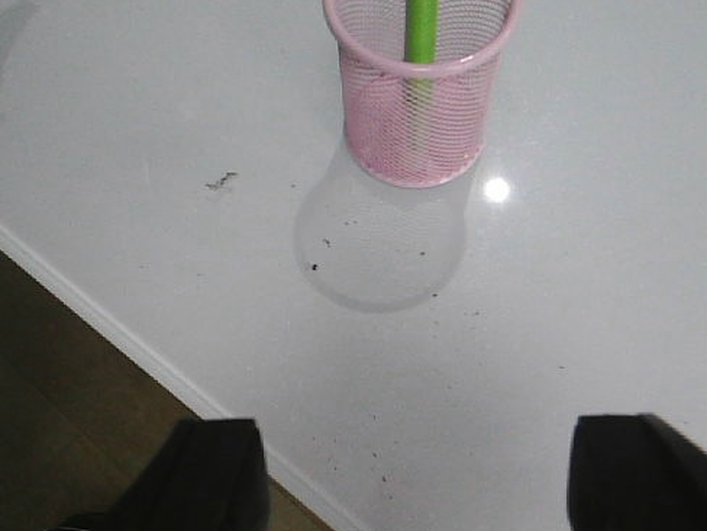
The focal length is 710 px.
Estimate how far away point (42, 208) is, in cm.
38.6
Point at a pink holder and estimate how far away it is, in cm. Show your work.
Location: (413, 115)
Edge pixels: (341, 67), (496, 67)
Size in the image = 496 - 341 = 155 px
True size ≈ 7.1 cm
Depth = focal length × true size / size in the image = 710 × 7.1 / 155 = 32.5 cm
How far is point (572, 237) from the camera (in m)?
0.38
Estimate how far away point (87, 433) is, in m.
1.10
